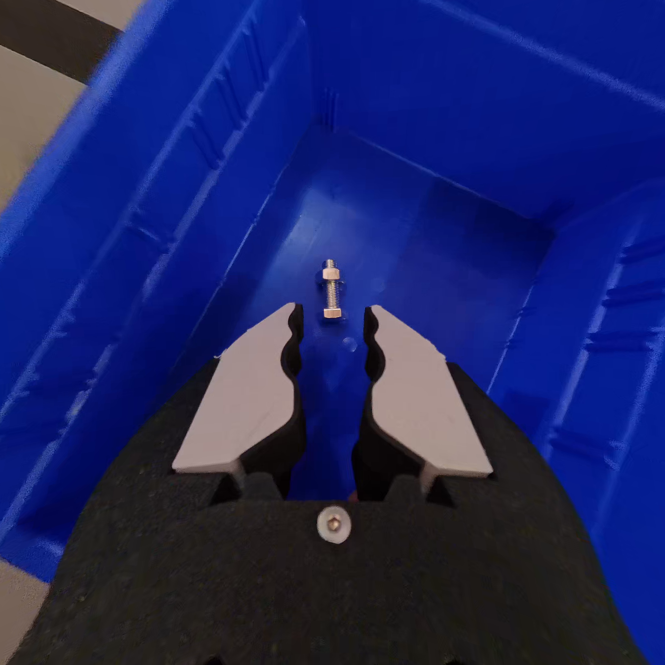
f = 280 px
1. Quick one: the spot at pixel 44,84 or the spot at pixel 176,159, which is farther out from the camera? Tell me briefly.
The farther one is the spot at pixel 44,84.
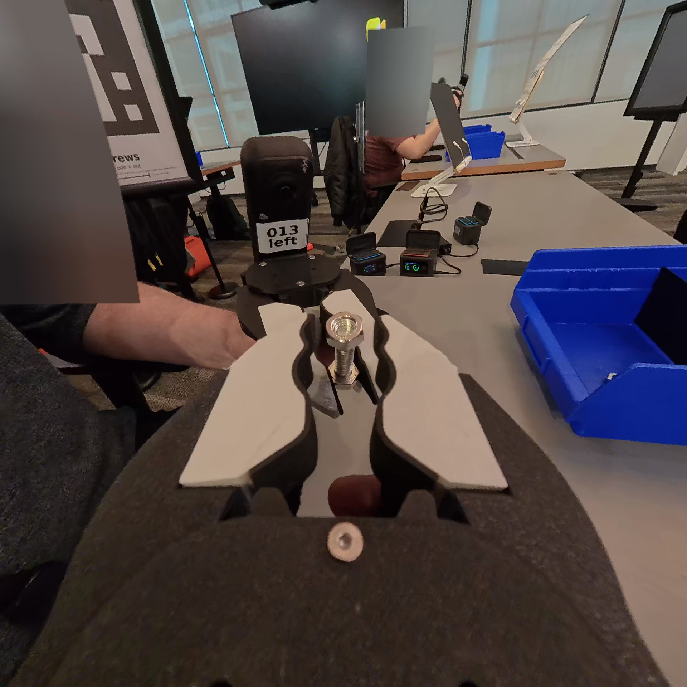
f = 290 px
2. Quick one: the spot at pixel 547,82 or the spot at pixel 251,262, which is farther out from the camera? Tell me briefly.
The farther one is the spot at pixel 547,82.
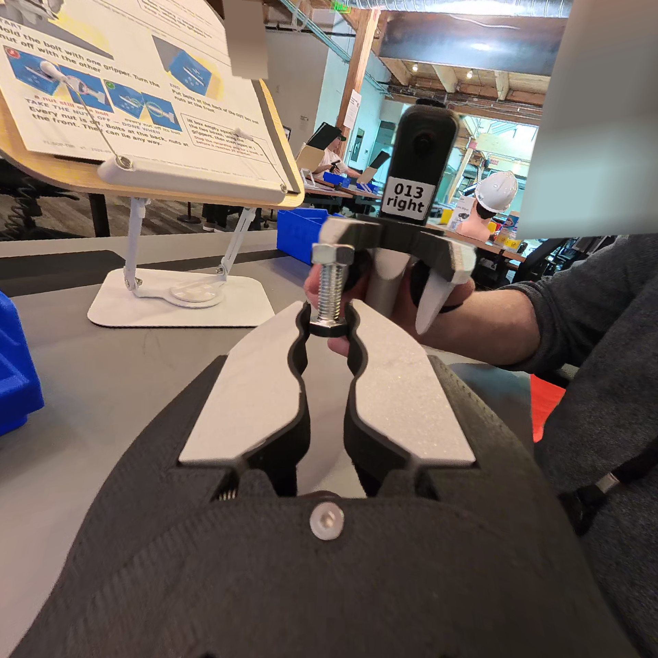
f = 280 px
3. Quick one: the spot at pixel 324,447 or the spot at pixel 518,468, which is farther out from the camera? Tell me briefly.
The farther one is the spot at pixel 324,447.
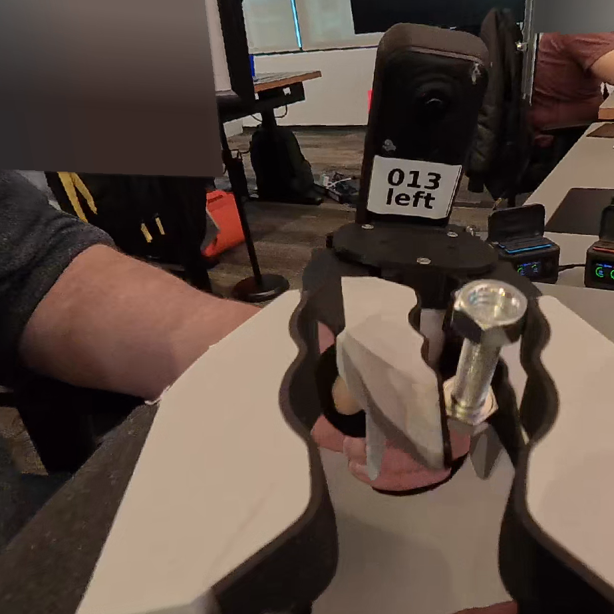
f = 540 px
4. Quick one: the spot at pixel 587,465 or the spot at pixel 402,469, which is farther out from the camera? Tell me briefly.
The farther one is the spot at pixel 402,469.
